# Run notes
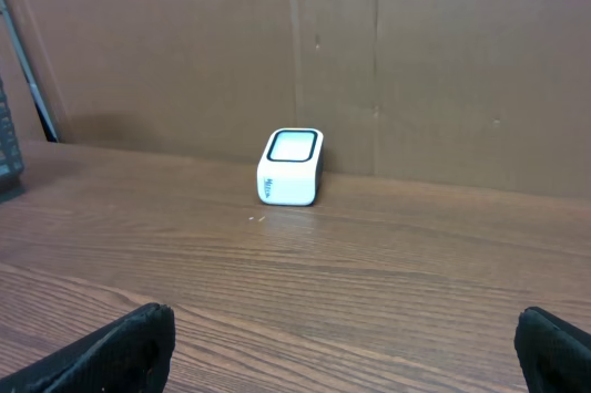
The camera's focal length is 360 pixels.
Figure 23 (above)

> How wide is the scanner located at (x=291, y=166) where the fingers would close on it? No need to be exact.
10 cm.
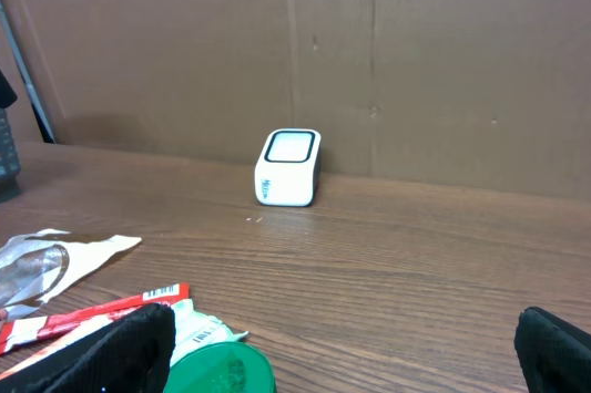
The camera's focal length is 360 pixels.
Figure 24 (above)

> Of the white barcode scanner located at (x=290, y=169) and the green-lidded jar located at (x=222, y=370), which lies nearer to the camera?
The green-lidded jar.
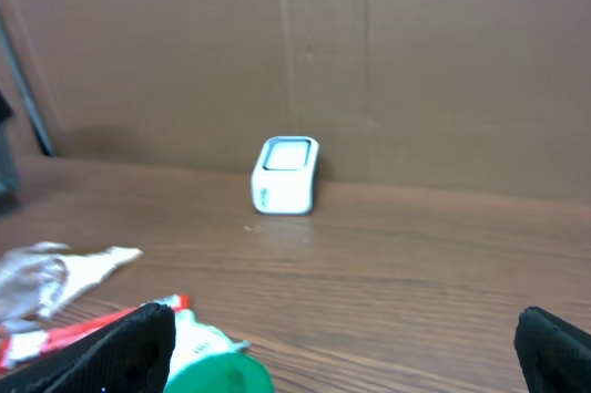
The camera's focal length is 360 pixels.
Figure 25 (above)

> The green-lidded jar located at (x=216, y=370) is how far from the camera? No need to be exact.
21 cm.
